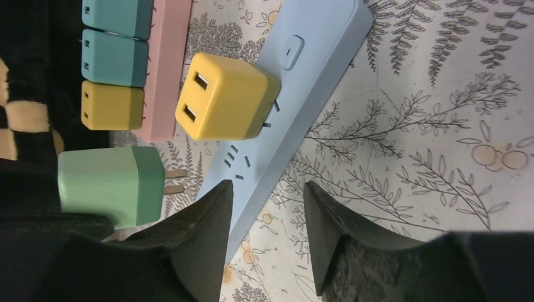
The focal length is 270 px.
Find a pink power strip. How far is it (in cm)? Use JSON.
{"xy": [171, 12], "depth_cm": 23.2}
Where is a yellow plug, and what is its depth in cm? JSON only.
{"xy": [228, 91], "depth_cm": 12.9}
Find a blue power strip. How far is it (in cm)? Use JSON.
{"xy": [321, 27], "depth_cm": 13.7}
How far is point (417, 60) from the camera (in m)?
0.135
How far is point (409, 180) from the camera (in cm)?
14.2
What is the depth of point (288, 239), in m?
0.197
